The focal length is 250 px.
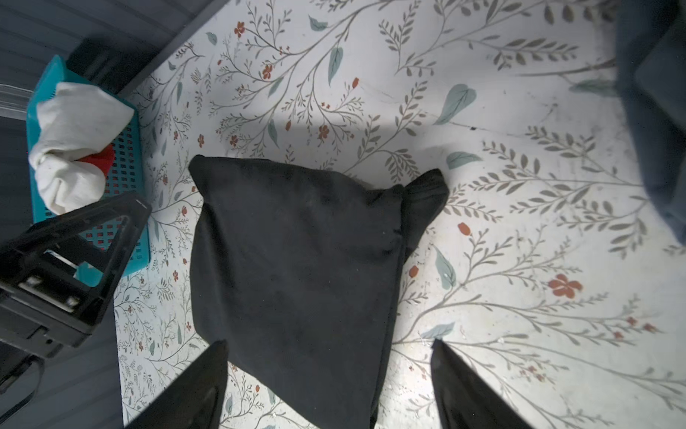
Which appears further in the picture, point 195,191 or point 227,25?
point 195,191

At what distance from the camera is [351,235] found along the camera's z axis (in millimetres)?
197

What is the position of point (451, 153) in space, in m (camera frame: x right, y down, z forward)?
(0.081, -0.043, 0.193)

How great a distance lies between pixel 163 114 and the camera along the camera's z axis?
1.307ft

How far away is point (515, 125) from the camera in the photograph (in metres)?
0.173

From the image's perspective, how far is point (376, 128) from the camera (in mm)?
221

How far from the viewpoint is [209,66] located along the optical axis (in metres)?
0.332

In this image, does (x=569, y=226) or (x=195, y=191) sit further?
(x=195, y=191)

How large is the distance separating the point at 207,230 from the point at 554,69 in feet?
1.020

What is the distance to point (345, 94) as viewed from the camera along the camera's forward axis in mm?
235

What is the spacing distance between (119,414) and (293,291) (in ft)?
2.379

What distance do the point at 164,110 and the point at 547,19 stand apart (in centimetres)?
48.4

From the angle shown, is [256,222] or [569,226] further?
[256,222]

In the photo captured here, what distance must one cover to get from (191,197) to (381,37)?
1.060 ft

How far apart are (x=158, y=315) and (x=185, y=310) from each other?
9.4 cm

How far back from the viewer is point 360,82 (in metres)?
0.226

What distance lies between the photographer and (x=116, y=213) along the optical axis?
0.527 ft

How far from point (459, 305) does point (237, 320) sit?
218 millimetres

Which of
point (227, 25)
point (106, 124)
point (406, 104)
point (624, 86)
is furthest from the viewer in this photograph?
point (106, 124)

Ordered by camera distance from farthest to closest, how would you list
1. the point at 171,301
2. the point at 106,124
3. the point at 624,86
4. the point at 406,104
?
the point at 171,301
the point at 106,124
the point at 406,104
the point at 624,86

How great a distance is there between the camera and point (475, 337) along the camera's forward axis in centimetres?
19.0

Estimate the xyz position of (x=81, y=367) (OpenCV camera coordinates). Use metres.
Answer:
(-0.588, 0.322, 0.533)

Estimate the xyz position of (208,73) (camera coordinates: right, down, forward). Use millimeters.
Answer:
(-185, -181, 334)
